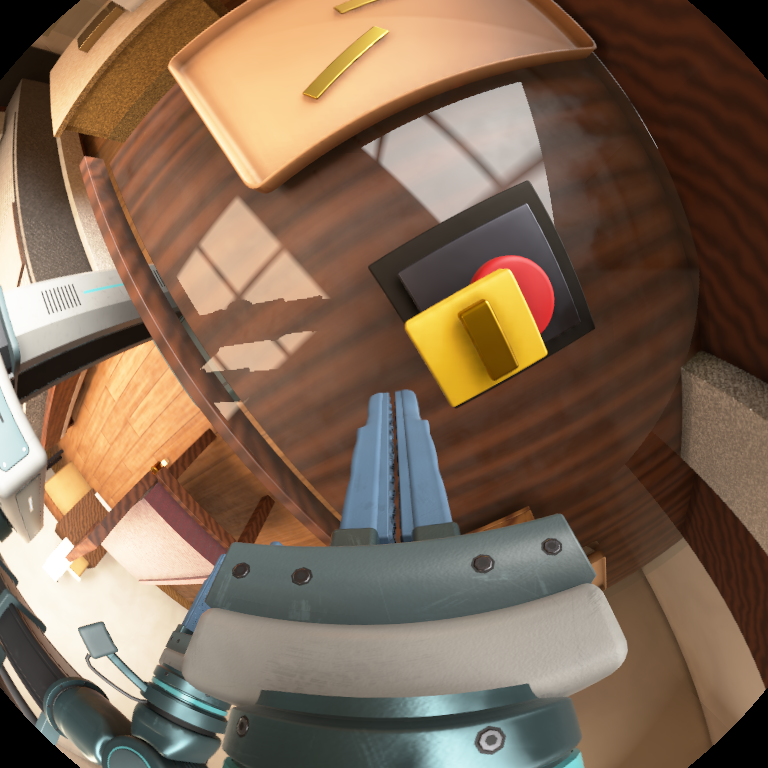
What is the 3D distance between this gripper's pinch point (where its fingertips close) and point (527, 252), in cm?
14.2

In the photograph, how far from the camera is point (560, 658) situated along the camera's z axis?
0.083ft

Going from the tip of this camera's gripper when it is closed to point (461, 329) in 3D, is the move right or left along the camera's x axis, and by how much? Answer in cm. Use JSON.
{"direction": "right", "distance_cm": 3.2}

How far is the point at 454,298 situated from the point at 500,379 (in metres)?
0.048

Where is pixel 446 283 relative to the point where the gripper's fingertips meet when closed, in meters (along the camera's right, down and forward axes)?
(0.037, -0.081, 0.023)

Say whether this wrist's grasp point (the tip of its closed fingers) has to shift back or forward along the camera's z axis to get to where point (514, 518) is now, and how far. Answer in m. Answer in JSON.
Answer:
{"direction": "forward", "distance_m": 0.173}

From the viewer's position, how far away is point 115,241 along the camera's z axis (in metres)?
0.241

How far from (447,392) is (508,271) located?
6.8 cm

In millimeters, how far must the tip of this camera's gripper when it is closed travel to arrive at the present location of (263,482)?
275

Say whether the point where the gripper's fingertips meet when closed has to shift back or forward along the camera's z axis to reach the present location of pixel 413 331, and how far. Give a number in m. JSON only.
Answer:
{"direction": "back", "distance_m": 0.029}

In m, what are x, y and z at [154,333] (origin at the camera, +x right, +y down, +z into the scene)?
(-0.284, -0.063, 0.284)

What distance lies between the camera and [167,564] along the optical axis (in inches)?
40.63

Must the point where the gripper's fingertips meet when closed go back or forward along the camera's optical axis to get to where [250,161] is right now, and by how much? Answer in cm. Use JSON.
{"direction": "forward", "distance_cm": 4.4}

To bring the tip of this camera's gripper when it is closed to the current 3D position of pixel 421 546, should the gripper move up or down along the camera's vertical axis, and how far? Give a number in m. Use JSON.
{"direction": "down", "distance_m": 0.022}

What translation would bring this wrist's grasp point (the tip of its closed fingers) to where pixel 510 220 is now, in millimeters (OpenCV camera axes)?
(82, -125, 1)

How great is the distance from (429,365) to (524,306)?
5.6cm

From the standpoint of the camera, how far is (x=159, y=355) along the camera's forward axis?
119.1 centimetres

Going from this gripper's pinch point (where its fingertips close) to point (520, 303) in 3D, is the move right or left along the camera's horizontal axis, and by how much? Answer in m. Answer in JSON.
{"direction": "right", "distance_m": 0.061}

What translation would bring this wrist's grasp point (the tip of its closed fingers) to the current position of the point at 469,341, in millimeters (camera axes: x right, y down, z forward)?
(36, -33, -29)

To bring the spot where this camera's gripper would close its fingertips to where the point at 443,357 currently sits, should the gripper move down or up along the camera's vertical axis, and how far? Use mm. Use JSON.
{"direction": "up", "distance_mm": 25}
